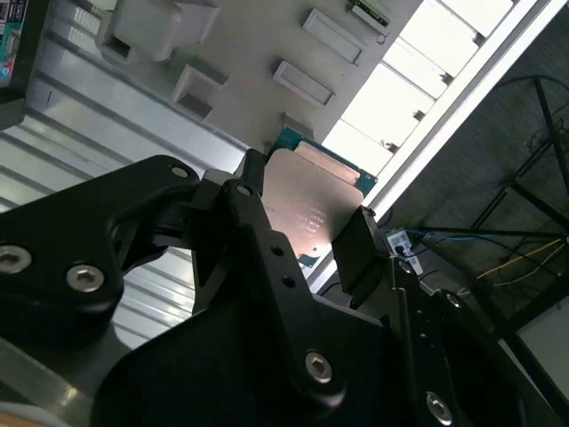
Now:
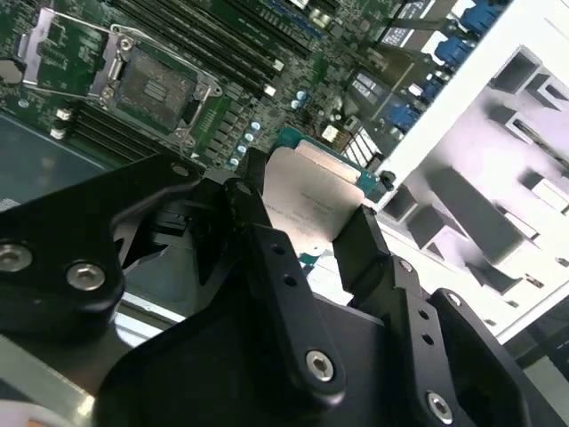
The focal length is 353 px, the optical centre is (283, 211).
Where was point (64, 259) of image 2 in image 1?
on the gripper
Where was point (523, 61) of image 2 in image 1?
out of view
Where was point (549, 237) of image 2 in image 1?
[361, 107]
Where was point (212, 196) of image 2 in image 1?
on the gripper
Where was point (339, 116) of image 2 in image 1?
out of view
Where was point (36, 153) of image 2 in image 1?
out of view
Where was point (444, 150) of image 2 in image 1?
out of view
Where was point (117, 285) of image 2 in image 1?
on the gripper
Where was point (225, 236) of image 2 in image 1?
on the gripper
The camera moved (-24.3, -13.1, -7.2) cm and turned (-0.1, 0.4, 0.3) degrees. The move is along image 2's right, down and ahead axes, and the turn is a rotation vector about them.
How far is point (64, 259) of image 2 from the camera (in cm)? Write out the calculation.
In image 1: it moves with the camera, so can't triangulate
Estimated depth: about 6.2 cm
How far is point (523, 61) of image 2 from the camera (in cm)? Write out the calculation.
In image 1: out of view, so can't triangulate
Estimated depth: about 29.4 cm
